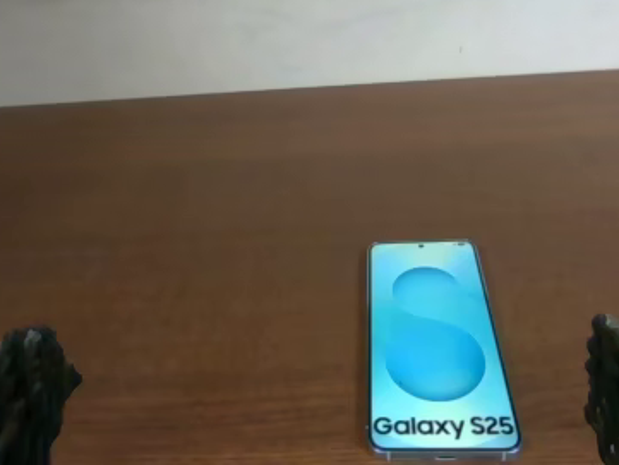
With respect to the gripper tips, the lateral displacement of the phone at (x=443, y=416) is 5.3cm to the right.
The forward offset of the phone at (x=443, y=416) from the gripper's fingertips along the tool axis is 11.0cm.
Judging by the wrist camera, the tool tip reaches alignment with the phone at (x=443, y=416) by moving down.
